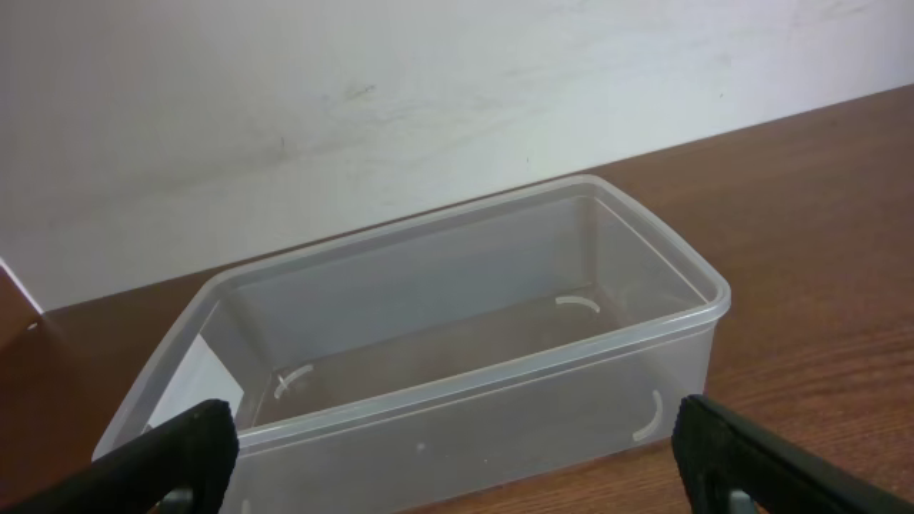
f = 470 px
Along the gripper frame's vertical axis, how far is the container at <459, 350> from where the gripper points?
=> down by 0.159 meters
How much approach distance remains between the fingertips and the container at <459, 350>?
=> 0.233 meters
